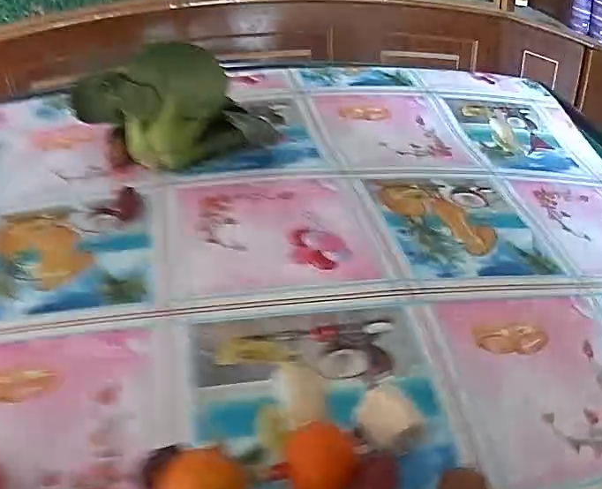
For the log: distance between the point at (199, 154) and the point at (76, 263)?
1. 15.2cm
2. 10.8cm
1
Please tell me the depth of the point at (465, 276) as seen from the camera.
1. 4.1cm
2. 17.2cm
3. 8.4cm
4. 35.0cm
4
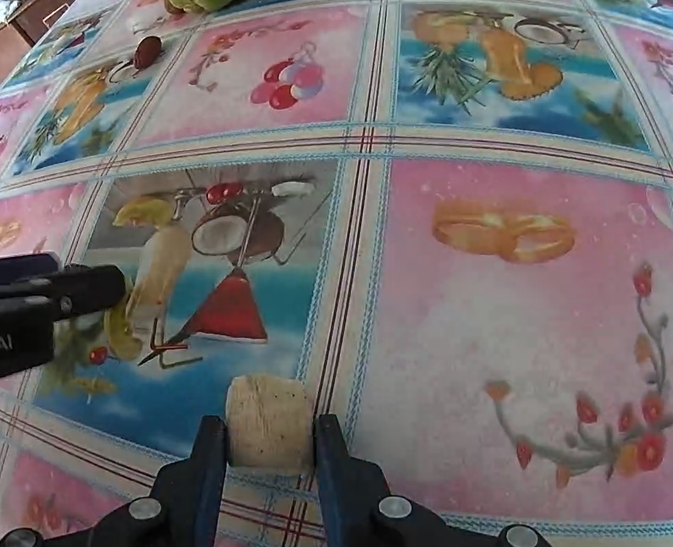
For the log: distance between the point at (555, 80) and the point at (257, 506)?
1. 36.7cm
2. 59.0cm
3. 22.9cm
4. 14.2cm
3
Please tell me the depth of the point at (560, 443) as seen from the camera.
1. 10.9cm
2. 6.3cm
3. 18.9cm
1
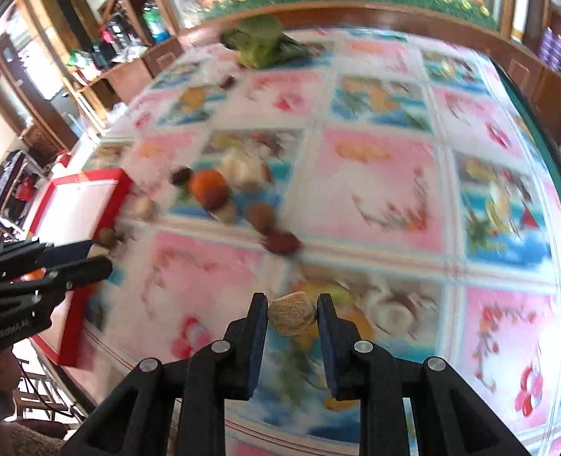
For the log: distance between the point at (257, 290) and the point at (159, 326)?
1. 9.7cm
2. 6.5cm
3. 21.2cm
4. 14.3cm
1
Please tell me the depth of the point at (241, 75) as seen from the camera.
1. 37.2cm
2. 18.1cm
1
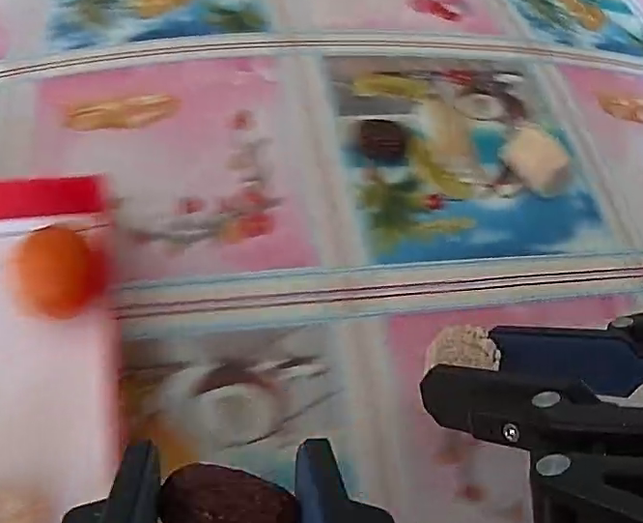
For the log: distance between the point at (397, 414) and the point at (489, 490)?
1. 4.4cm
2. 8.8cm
1
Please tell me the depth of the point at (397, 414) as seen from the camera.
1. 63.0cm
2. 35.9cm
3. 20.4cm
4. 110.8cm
3
